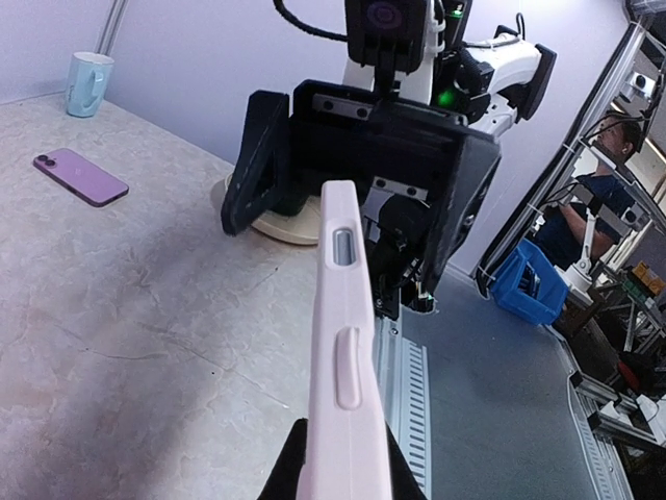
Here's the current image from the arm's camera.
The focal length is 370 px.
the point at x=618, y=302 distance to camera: 3.16m
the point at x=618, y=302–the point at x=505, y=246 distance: 3.72m
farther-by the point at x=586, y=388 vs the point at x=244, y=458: 0.34m
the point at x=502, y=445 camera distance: 0.38m
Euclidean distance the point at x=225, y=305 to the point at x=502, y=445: 0.37m
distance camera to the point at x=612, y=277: 3.20m
